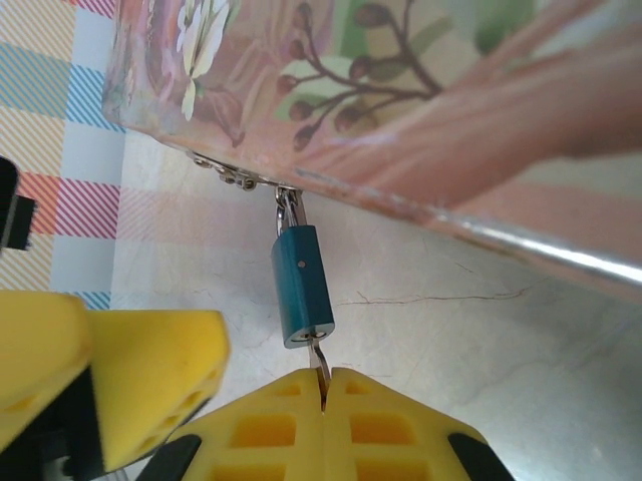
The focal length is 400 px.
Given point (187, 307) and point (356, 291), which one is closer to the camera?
point (356, 291)

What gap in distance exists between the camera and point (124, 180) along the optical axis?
0.56 m

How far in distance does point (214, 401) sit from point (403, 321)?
177 mm

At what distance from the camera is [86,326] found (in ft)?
0.26

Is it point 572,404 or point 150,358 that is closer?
point 572,404

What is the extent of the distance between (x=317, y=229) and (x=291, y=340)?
0.318ft

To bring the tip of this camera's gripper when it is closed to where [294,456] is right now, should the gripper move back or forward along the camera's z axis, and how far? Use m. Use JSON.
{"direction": "back", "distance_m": 0.034}

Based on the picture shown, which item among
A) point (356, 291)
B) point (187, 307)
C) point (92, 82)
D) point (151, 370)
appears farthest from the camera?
point (92, 82)

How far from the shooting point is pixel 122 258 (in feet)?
1.74

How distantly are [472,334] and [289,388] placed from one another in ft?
0.22

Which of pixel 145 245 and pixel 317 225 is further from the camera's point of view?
pixel 145 245

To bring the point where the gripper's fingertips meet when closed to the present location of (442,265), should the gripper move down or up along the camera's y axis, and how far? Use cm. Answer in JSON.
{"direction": "up", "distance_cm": 2.7}

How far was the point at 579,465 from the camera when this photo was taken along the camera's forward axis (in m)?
0.10

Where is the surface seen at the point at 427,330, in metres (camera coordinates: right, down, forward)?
(0.038, 0.030, 0.133)

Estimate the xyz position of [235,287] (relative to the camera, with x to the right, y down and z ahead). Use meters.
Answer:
(-0.052, 0.029, 0.252)

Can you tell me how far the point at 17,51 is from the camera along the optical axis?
55.5cm

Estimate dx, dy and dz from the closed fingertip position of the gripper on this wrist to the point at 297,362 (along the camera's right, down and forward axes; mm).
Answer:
(-11, 24, 99)

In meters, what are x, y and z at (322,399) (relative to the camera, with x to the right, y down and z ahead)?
(0.001, 0.031, 0.076)

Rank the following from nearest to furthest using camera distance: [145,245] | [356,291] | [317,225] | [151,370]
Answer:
[151,370]
[356,291]
[317,225]
[145,245]

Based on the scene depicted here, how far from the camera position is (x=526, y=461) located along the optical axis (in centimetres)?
10.5

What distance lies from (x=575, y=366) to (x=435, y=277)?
4.7 centimetres

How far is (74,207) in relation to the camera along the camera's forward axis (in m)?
0.60

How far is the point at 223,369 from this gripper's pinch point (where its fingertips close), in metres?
0.06

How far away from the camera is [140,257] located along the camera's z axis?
454 millimetres

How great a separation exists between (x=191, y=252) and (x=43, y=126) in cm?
43.4

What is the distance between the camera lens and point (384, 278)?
0.493 feet

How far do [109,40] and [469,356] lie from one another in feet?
2.37
